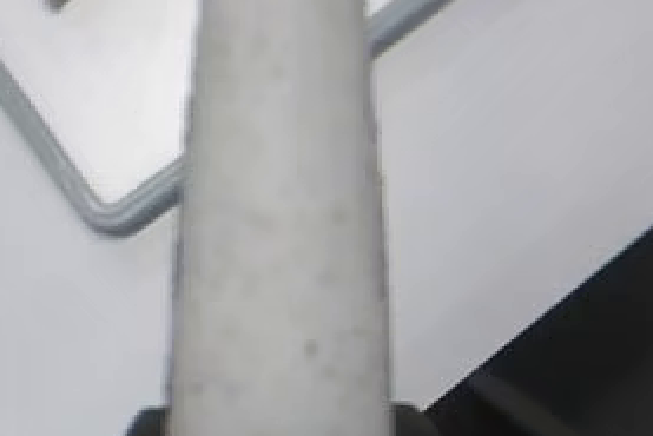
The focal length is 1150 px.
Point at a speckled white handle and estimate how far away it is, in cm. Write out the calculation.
Pixel: (279, 430)
Edges: (175, 301), (385, 301)
Size in pixels = 385 - 175 = 210 px
Actual size: about 1.7 cm
Depth = focal length * actual size / size in pixels = 1150 * 1.7 / 210 = 9.3 cm
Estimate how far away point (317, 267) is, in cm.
8.9
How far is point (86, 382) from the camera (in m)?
0.376
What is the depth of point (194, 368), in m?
0.090
